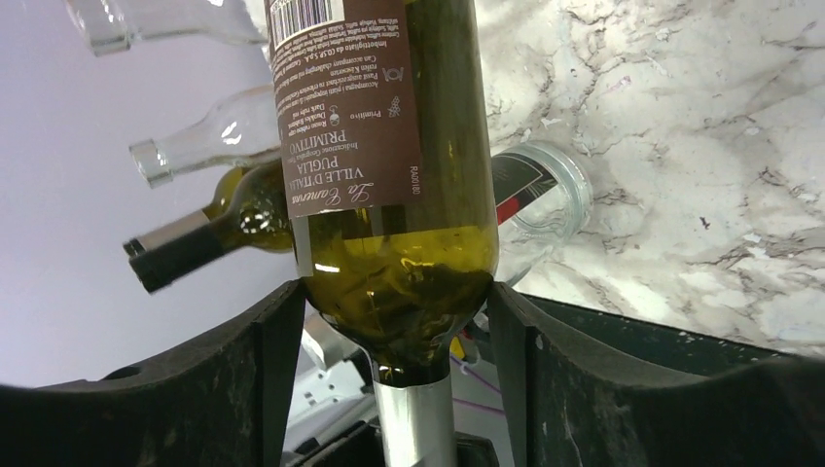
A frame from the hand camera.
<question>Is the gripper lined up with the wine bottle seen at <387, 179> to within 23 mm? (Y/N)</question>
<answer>N.</answer>
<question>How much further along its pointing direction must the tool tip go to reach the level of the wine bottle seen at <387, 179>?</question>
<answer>9 mm.</answer>
